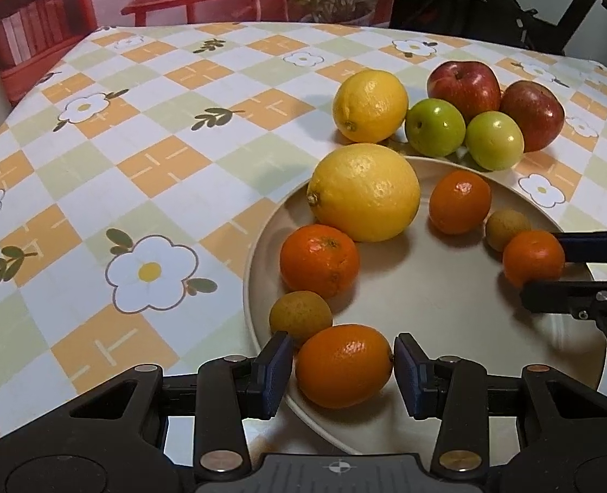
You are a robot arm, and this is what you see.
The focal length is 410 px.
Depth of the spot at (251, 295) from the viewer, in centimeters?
18.7 cm
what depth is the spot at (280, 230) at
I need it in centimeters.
22.0 cm
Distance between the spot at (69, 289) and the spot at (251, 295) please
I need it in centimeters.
12.0 cm
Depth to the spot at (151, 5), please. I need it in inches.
28.2 in
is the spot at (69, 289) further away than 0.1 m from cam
yep
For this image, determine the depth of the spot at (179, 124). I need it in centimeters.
32.2 cm
